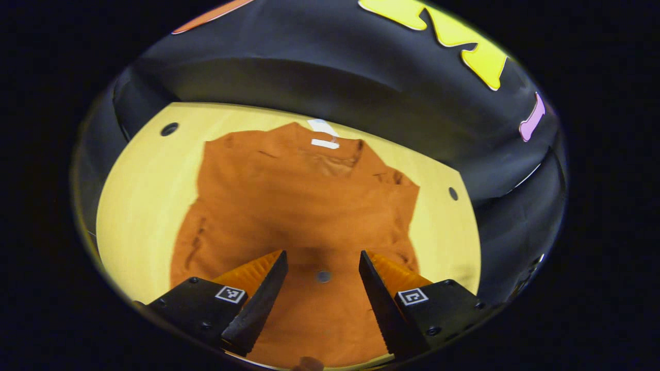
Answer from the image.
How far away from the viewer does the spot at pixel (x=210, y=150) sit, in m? It's about 0.246 m away.
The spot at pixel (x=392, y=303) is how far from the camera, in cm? Roughly 6.6 cm from the viewpoint.
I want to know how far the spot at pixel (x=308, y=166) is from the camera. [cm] The camera is 29.8 cm from the spot at pixel (x=308, y=166).
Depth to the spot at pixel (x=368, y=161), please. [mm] 350 mm or so.
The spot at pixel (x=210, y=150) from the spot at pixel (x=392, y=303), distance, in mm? Roughly 354 mm in a straight line.
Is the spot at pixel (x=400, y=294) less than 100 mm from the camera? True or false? true
